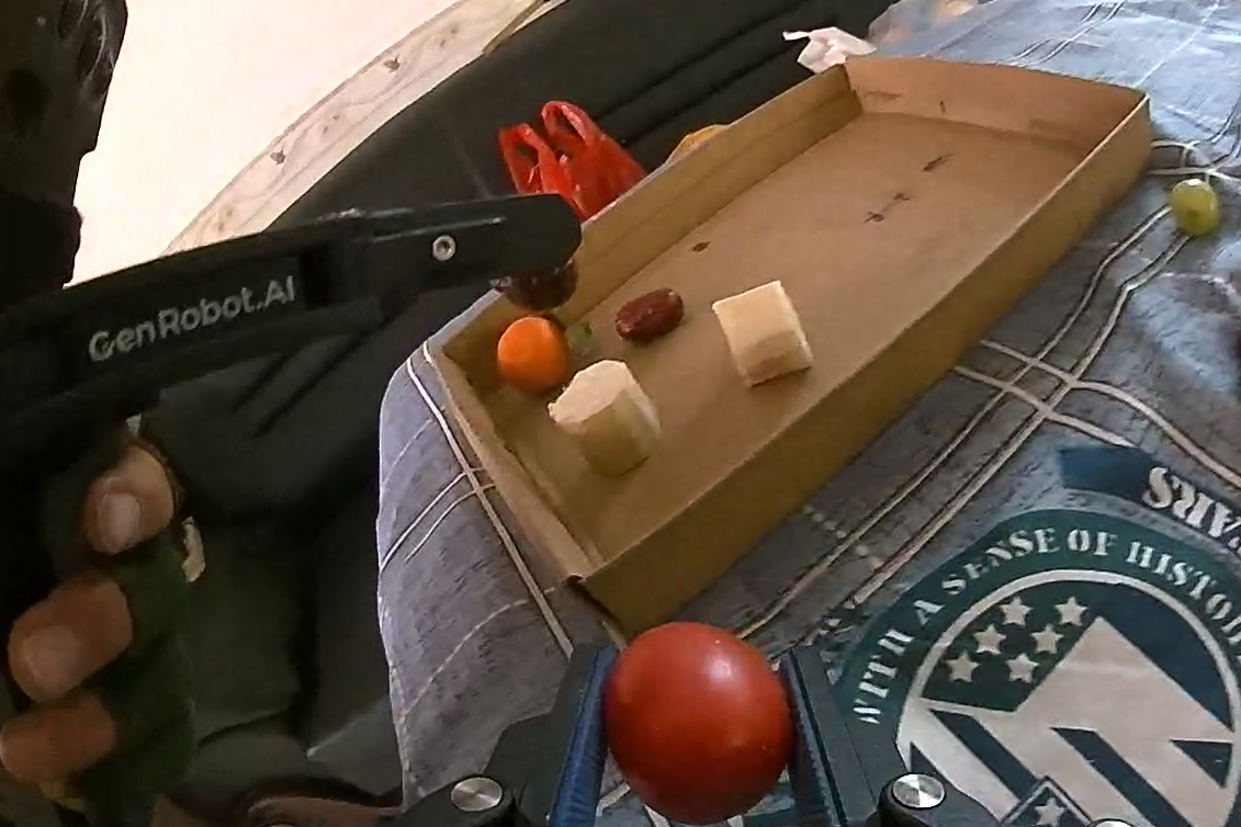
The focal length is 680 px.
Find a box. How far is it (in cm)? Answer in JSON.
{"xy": [906, 194], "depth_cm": 28.3}
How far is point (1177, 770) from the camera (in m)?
0.111
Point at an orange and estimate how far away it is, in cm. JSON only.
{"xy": [529, 352], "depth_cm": 29.4}
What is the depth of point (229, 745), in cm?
76.2
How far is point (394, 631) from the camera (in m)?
0.253
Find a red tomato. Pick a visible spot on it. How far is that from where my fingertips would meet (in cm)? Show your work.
Where the fingertips would meet: pixel (695, 679), depth ≈ 12.9 cm
Red tomato: pixel (700, 724), depth ≈ 9.7 cm
Forward = object depth − fingertip depth = 9.7 − 12.9 = -3.2 cm
Right of the fingertips ≈ 0.0 cm
Down from the fingertips ≈ -0.2 cm
Distance = √(forward² + right² + down²) = √((-3.2)² + 0.0² + (-0.2)²) = 3.2 cm
